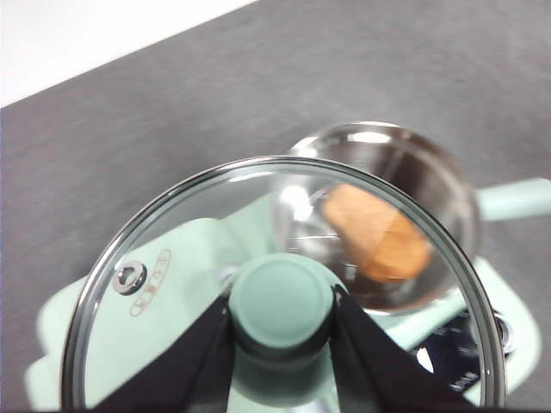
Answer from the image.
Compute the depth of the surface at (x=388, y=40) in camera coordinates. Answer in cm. From the viewpoint of this photo, the surface at (x=388, y=40) is 56.2 cm away.
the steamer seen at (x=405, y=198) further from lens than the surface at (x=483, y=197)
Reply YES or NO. NO
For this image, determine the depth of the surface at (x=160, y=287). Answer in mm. The surface at (x=160, y=287) appears at a camera distance of 163 mm.
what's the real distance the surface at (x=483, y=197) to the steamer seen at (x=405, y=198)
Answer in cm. The direct distance between the surface at (x=483, y=197) and the steamer seen at (x=405, y=198) works out to 18.1 cm.
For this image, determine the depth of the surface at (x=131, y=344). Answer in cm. Looking through the camera, the surface at (x=131, y=344) is about 15.3 cm away.
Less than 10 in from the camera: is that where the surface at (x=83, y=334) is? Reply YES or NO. YES
